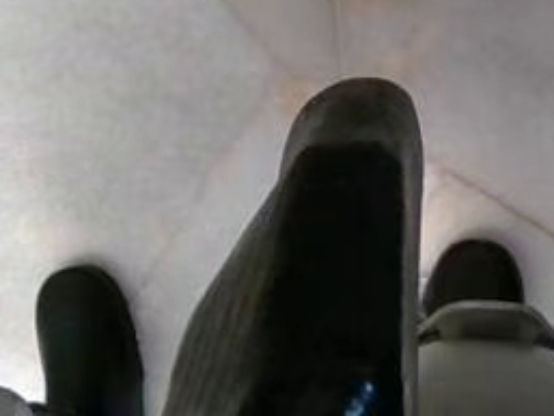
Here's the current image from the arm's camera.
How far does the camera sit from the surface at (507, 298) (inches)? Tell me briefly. The surface at (507, 298) sits 23.8 inches from the camera.
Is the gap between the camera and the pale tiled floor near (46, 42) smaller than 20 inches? nope
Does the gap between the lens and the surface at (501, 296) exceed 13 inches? yep
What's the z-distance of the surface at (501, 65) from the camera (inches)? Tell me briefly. In this image, the depth of the surface at (501, 65) is roughly 24.7 inches.
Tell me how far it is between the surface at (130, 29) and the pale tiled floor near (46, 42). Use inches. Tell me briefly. Going straight from the surface at (130, 29) to the pale tiled floor near (46, 42) covers 2.7 inches.
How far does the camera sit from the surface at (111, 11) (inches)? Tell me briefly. From the lens, the surface at (111, 11) is about 27.2 inches away.
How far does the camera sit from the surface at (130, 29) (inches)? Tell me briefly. In camera coordinates, the surface at (130, 29) has a depth of 27.1 inches.
